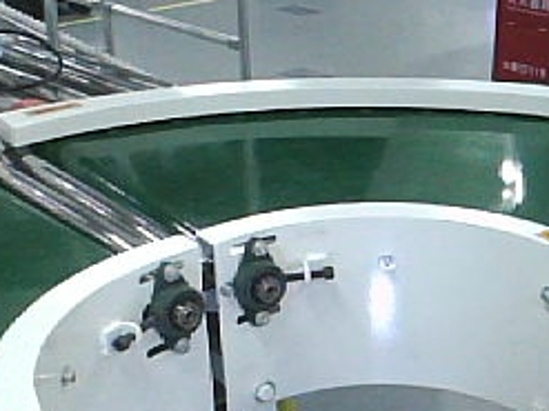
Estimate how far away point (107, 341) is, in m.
1.109
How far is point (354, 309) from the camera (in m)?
1.313
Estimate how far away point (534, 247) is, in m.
1.210
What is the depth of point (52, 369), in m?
1.011
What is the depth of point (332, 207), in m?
1.280
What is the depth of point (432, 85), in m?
1.741
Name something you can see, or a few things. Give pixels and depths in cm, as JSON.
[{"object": "white inner conveyor ring", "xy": [385, 376], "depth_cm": 135.6}]
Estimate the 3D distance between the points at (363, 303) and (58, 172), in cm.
57.6
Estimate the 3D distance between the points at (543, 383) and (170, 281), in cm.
43.6
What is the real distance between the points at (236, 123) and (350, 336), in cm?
55.2
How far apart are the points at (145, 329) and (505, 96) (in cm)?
81.2
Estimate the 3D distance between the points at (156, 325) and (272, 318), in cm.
16.6
